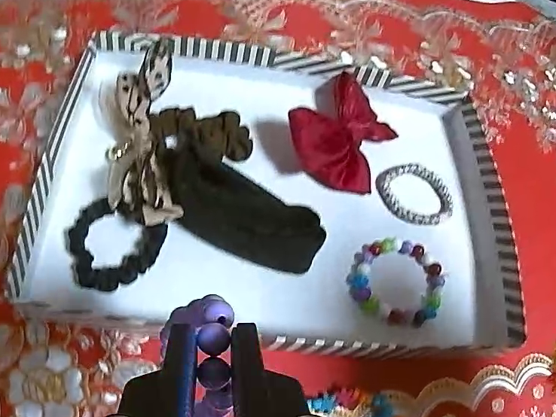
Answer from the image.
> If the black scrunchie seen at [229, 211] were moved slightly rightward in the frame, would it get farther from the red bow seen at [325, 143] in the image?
No
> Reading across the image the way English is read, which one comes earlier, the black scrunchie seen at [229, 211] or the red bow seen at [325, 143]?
The black scrunchie
